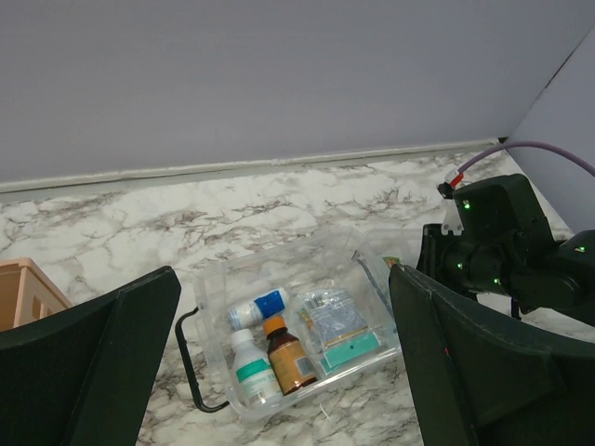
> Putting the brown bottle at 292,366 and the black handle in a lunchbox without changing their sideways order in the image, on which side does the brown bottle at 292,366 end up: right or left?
right
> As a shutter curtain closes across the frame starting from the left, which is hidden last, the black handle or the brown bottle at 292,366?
the brown bottle
